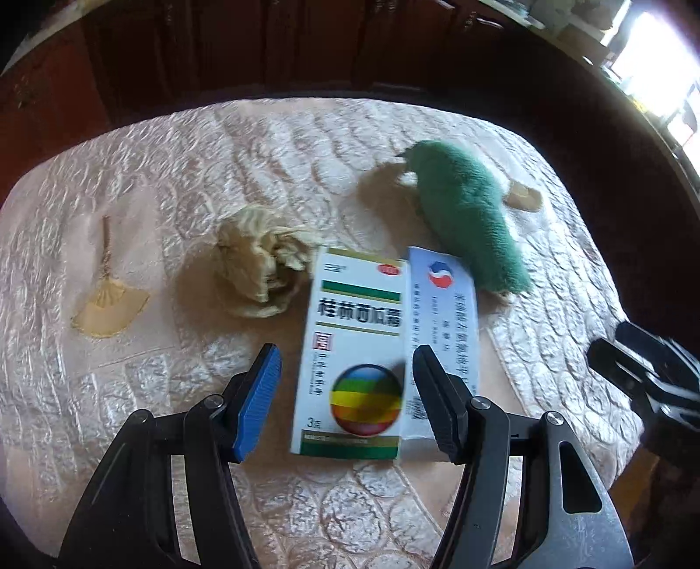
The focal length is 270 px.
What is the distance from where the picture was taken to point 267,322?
0.145 m

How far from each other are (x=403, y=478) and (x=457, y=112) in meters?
1.765

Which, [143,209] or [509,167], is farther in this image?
[509,167]

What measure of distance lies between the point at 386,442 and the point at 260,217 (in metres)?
0.124

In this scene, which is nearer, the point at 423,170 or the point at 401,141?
the point at 423,170

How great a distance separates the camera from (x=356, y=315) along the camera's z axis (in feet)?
0.420

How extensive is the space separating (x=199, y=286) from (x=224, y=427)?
103 millimetres

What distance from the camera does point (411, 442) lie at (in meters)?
0.124

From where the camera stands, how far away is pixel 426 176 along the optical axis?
0.175 metres

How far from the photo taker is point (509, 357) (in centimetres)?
16.0

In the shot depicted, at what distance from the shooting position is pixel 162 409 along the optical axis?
11.4 cm

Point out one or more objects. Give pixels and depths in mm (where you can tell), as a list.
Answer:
- bright window (656,57)
- desk (131,174): 164 mm

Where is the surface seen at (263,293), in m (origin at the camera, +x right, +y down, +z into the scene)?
(-0.039, 0.003, 0.124)

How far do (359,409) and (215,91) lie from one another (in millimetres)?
1269

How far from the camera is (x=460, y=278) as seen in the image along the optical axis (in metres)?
0.157

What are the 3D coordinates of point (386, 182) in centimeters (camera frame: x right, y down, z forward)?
(3.2, -8.3, 20.2)

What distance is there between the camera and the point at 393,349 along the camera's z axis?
4.92 inches

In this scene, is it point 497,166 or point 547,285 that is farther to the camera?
point 497,166
